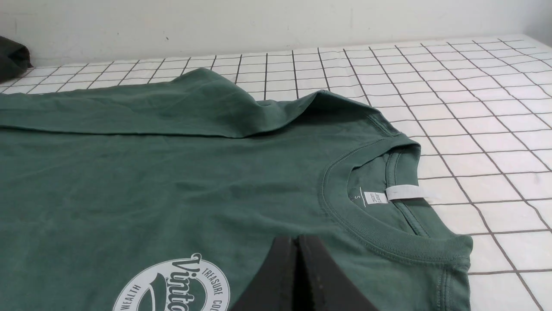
How far is the surface at (463, 24) from where the picture was taken?

Approx. 73.0 cm

If I'm looking through this camera, how far away is the plain white strip seen at (403, 191)?

Approx. 37.3 cm

Does the small neck label seen at (375, 197) appear deeper in the image than the surface at (352, 61)? Answer yes or no.

No

Estimate the camera's range to the round white logo seen at (172, 285).

Approx. 29.6 cm

From the camera's point of view, which is nearer: the surface at (197, 207) or the surface at (221, 134)?

The surface at (197, 207)

From this vantage point, how far off is the surface at (470, 46)?

Approx. 70.6 cm

Estimate how far from the lens the surface at (515, 242) is.

Approx. 31.4 cm

